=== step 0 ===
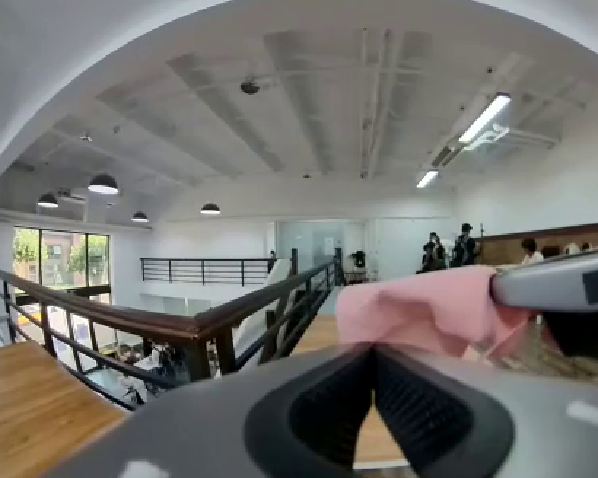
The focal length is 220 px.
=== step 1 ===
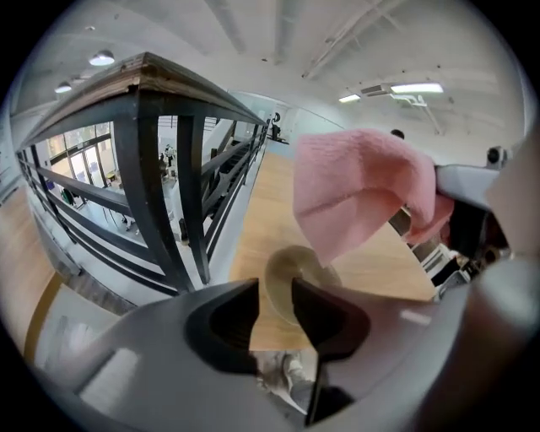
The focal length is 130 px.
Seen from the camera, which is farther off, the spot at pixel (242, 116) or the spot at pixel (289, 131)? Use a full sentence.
Comparing the spot at pixel (242, 116) with the spot at pixel (289, 131), the object at greater depth is the spot at pixel (289, 131).

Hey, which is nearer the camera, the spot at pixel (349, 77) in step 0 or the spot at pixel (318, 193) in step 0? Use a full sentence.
The nearer to the camera, of the spot at pixel (349, 77) in step 0 and the spot at pixel (318, 193) in step 0, is the spot at pixel (349, 77) in step 0.

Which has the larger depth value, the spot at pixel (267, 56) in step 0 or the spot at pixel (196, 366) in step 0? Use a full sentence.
Of the spot at pixel (267, 56) in step 0 and the spot at pixel (196, 366) in step 0, the camera is farther from the spot at pixel (267, 56) in step 0.

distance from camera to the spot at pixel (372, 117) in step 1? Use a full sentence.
The estimated depth of the spot at pixel (372, 117) in step 1 from the camera is 355 cm.

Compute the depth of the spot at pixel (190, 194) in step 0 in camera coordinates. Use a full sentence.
From the lens, the spot at pixel (190, 194) in step 0 is about 756 cm away.

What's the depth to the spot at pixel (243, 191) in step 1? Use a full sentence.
The spot at pixel (243, 191) in step 1 appears at a camera distance of 166 cm.

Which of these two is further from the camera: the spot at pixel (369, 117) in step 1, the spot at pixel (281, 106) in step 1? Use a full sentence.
Of the pair the spot at pixel (369, 117) in step 1 and the spot at pixel (281, 106) in step 1, the one farther out is the spot at pixel (281, 106) in step 1.

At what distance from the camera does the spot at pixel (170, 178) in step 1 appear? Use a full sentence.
From where the picture was taken, the spot at pixel (170, 178) in step 1 is about 565 cm away.

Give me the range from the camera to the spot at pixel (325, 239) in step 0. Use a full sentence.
The range from the camera to the spot at pixel (325, 239) in step 0 is 710 cm.

